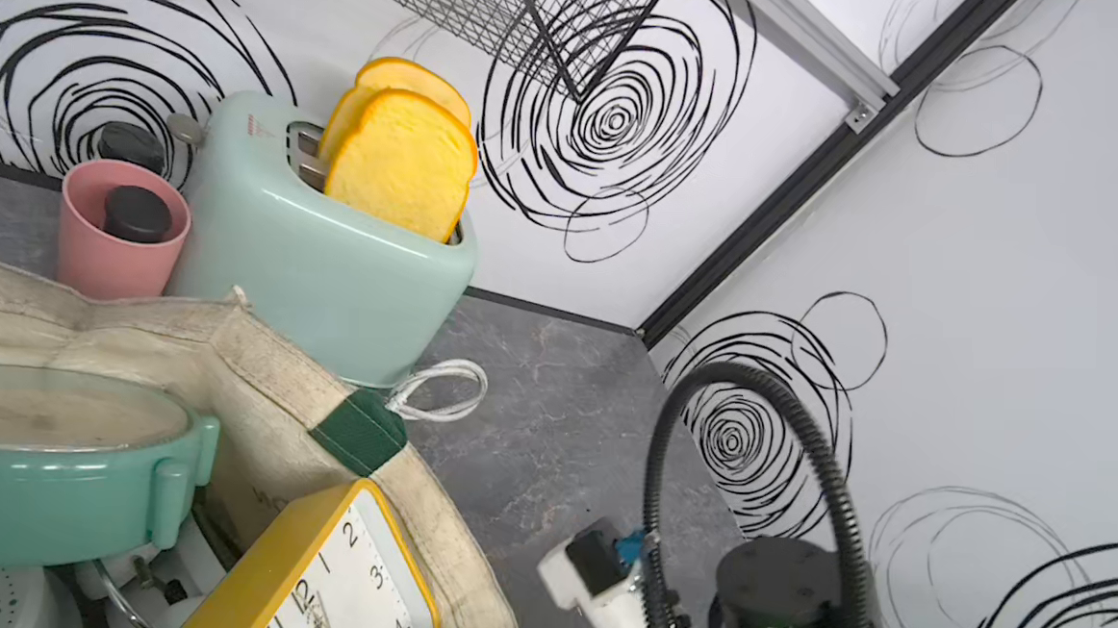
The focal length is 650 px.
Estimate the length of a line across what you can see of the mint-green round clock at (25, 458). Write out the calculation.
True size ≈ 8.0 cm
Edges: (19, 564), (32, 367)
Size in the image = √((32 - 19)² + (564 - 367)²) = 197 px
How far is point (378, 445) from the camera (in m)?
0.328
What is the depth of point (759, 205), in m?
0.907
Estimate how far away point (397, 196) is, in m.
0.500
